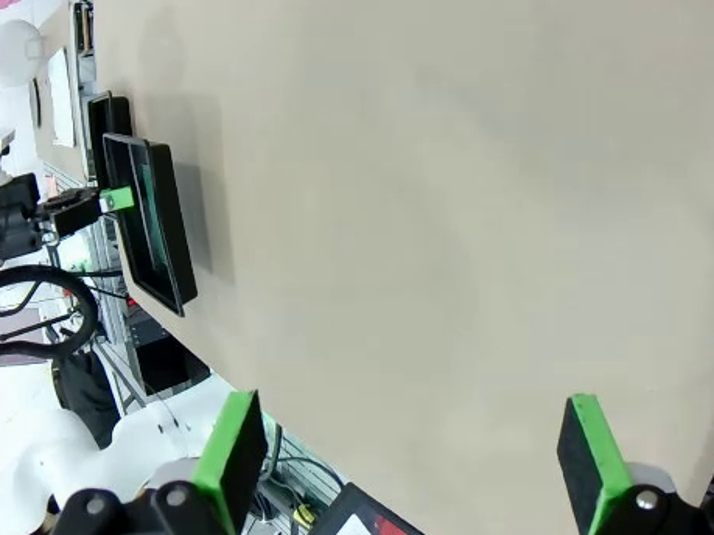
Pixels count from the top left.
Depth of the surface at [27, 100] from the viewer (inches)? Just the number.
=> 106.0
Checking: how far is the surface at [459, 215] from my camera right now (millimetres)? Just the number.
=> 312
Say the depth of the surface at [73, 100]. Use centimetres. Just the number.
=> 155.5
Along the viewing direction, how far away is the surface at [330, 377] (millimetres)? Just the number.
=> 469
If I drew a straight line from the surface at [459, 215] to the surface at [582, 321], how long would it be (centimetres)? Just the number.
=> 9.2
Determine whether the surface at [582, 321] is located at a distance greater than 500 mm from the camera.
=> no
